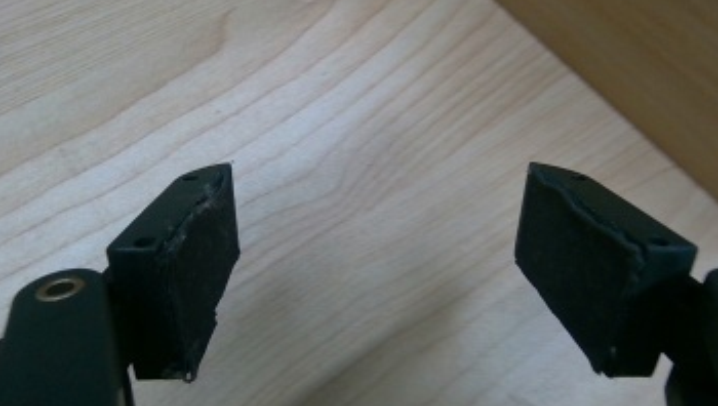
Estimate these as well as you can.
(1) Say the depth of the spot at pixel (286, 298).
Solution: 11.5 centimetres
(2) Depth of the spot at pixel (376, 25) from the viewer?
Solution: 15.2 centimetres
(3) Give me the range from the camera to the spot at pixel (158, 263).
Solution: 6.1 centimetres
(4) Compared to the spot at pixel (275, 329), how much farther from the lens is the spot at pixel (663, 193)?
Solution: 2.5 centimetres
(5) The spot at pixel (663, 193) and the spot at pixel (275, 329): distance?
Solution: 12.2 centimetres
